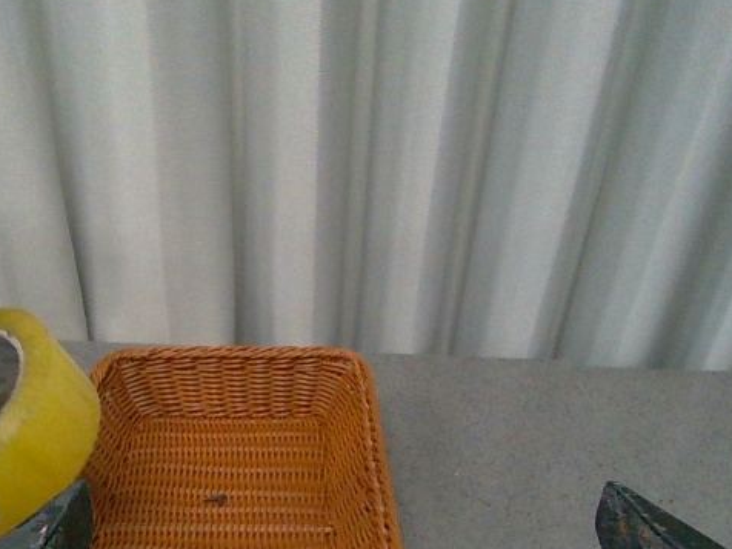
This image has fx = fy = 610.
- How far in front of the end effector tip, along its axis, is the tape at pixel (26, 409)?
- 15.8cm
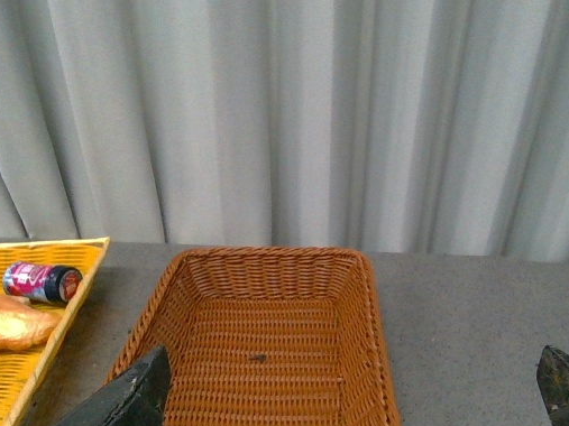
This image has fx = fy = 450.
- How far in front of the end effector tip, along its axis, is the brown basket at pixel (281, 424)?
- 19.7cm
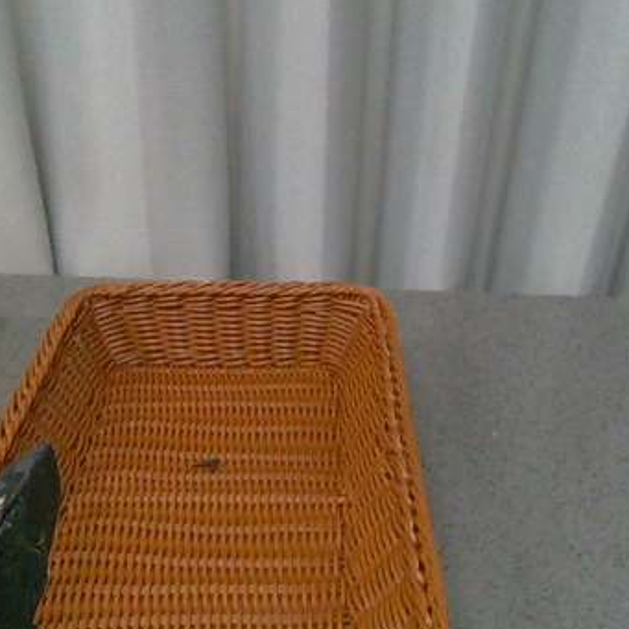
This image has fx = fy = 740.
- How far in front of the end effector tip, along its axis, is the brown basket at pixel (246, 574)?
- 19.6cm
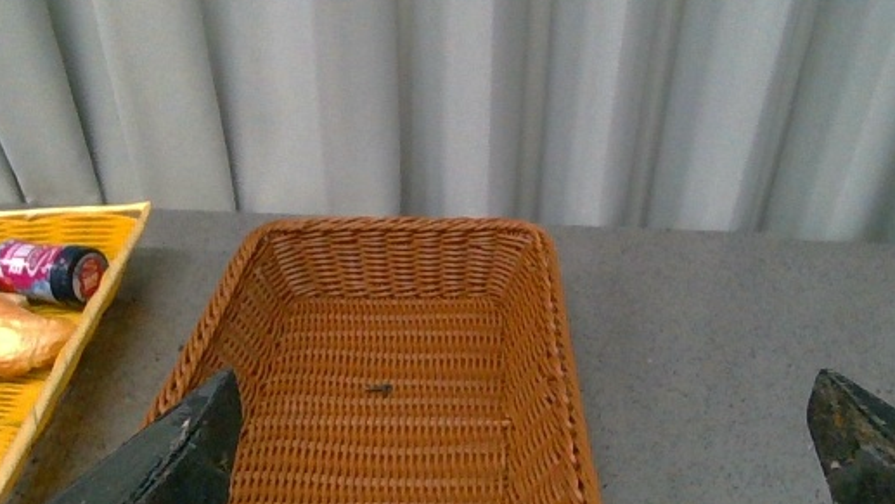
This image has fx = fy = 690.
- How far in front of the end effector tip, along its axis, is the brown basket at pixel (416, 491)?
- 19.7cm
